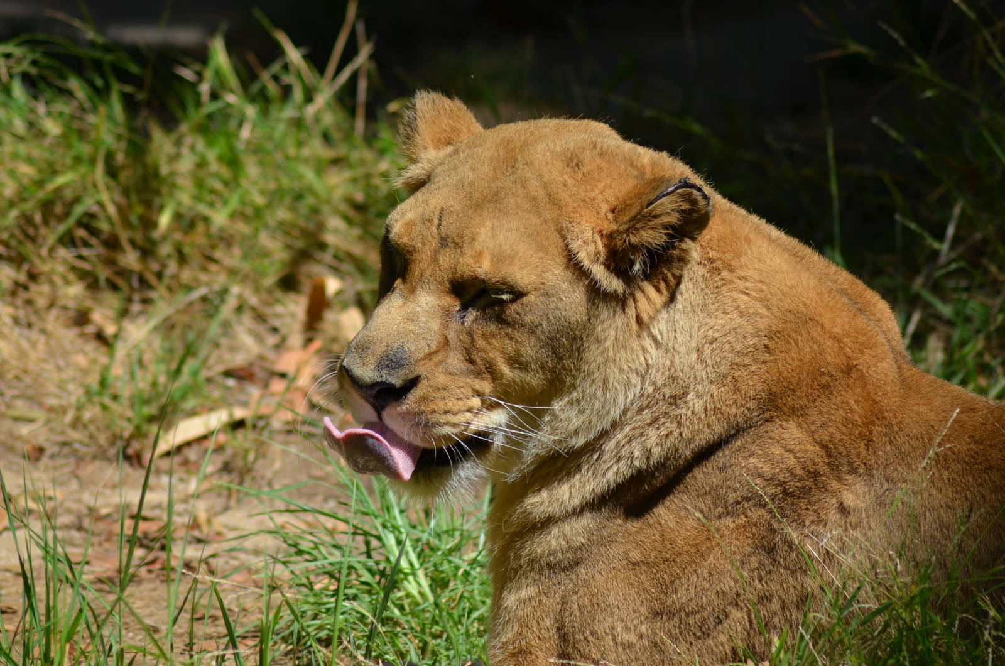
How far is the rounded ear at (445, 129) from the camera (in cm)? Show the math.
Endpoints: (402, 148), (471, 111)
Physical span ≈ 5.9 cm
Apparent span = sqrt((471 - 402)^2 + (148 - 111)^2) = 78 px
Focal length ≈ 9890 px
Distance from the camera = focal length * physical span / apparent span = 9890 * 5.9 / 78 = 748.1 cm
